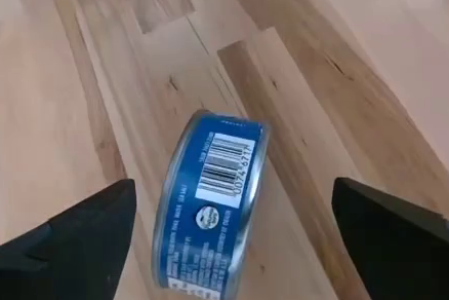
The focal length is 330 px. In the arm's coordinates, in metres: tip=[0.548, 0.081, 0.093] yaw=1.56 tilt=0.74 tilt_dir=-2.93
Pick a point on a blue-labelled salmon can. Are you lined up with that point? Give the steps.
Blue-labelled salmon can: pixel (208, 197)
Where the gripper would land if lowered straight down: (242, 197)
Gap right in the image ≈ -0.012 m
Gap up in the image ≈ 0.000 m
Image right, in the arm's axes = (cos(yaw), sin(yaw)) = (cos(1.56), sin(1.56)) = (0.011, 1.000)
Image up, in the arm's axes = (-sin(yaw), cos(yaw)) = (-1.000, 0.011)
Move = gap right × image right + gap up × image up = -0.012 × (0.011, 1.000) + 0.000 × (-1.000, 0.011) = (0.000, -0.012) m
Target = tip + move = (0.548, 0.081) + (0.000, -0.012) = (0.548, 0.069) m
Length of the move = √(0.000² + (-0.012)²) = 0.012 m
Lined up (within 0.02 m)? 0.012 < 0.02, so yes
